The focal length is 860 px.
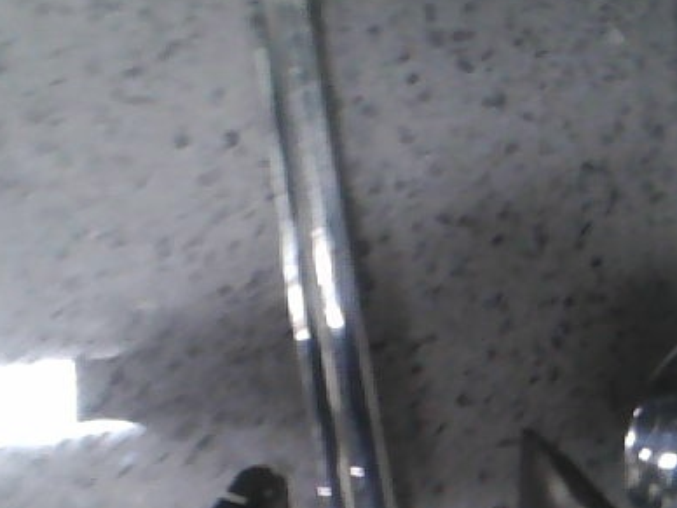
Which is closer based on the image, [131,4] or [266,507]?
[266,507]

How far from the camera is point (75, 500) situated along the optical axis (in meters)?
0.163

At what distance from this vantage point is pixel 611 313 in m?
0.165

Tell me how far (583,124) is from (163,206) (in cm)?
8.0

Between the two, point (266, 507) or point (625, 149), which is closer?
point (266, 507)

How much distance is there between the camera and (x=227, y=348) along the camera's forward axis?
0.162 meters

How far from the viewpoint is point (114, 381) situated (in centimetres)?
16.1

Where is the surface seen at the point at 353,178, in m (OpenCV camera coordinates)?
(0.003, -0.014, 0.161)

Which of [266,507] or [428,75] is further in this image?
[428,75]

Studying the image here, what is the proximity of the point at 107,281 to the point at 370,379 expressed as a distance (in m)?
0.052

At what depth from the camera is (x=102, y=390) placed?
0.530 feet

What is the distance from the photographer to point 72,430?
0.162 metres

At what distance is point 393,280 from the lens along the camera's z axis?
0.163 metres

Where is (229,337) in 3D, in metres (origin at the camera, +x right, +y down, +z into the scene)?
(-0.020, 0.016, 0.162)

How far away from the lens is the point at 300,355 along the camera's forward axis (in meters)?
0.163

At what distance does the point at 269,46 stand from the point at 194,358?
0.059 metres

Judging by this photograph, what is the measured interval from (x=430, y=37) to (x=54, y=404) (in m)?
0.097

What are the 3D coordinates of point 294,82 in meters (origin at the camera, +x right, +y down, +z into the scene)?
(-0.008, -0.031, 0.159)

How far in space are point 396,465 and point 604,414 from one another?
0.042 meters

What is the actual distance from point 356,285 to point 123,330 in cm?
4.4

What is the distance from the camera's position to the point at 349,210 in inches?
6.36
